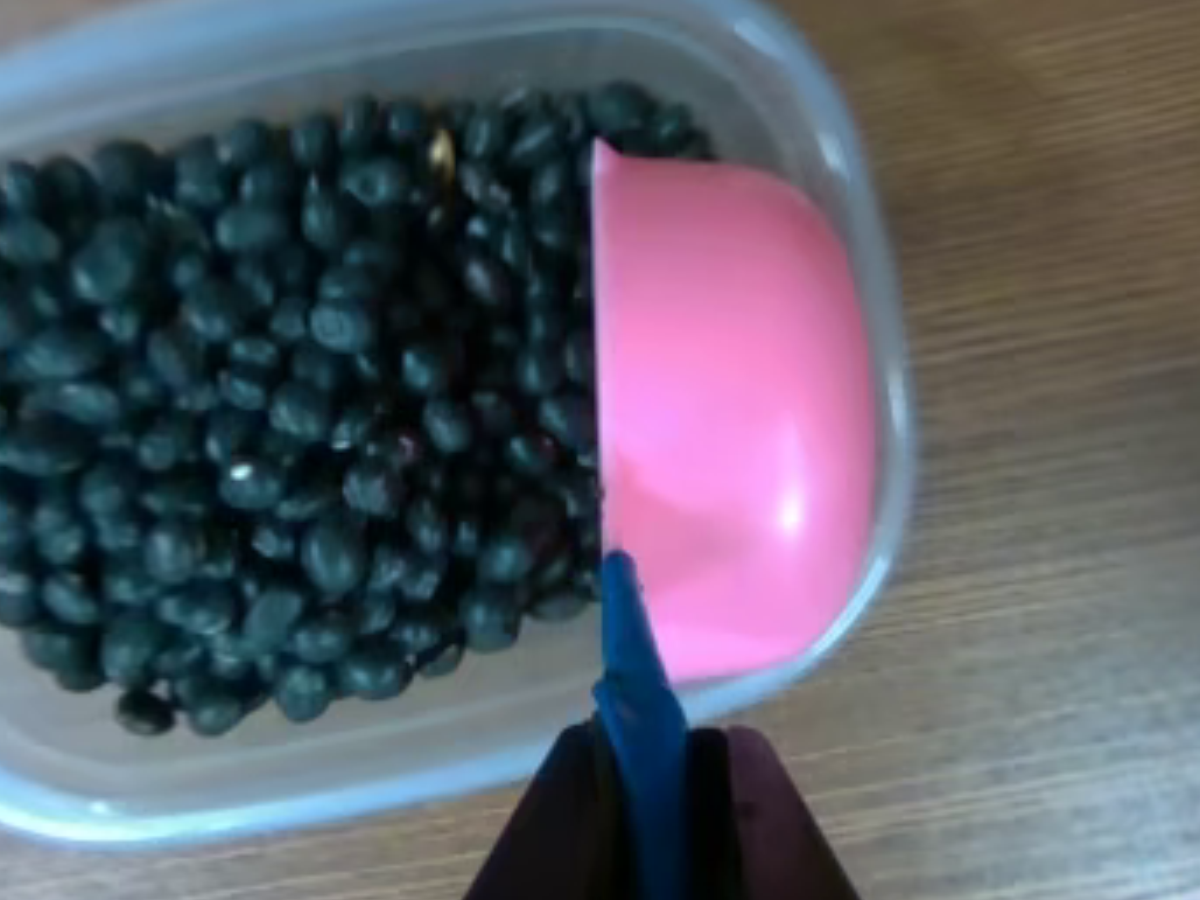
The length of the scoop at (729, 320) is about 3 inches.
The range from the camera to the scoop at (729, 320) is 6 inches.
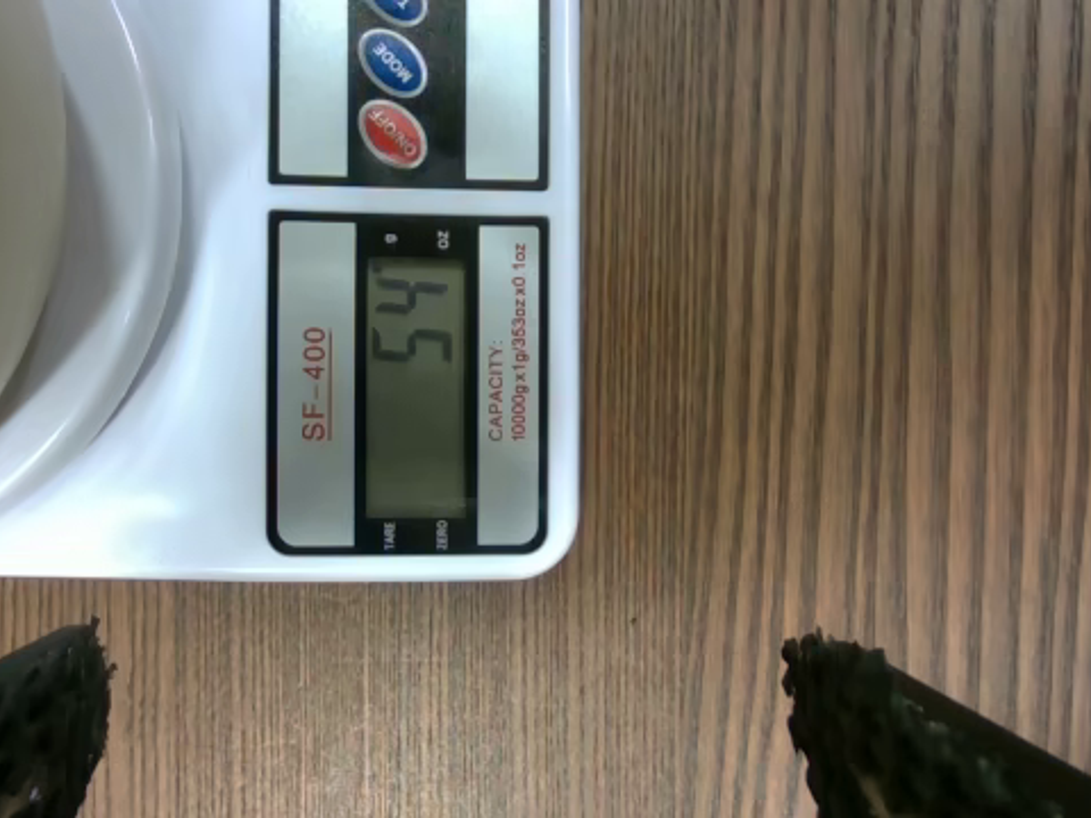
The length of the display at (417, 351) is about 2 inches.
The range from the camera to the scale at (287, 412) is 6 inches.
